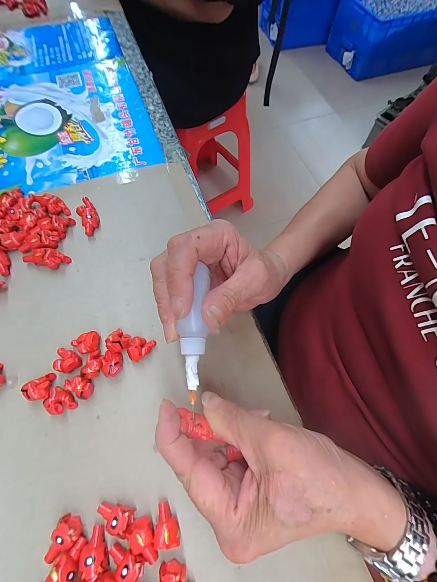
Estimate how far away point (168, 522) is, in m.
0.179
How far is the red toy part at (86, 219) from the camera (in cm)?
29.2
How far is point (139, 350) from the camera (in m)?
0.230
